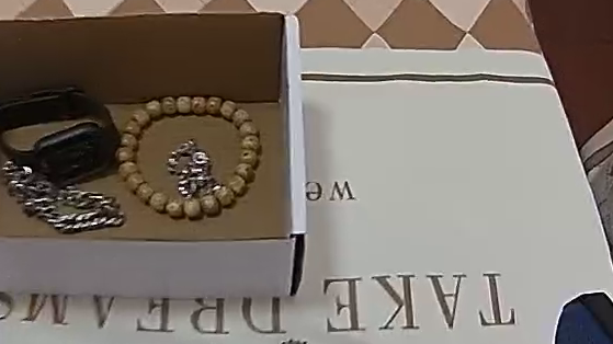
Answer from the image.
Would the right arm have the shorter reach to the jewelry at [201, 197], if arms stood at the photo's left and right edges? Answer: no
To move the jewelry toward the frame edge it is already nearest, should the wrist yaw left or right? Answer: right
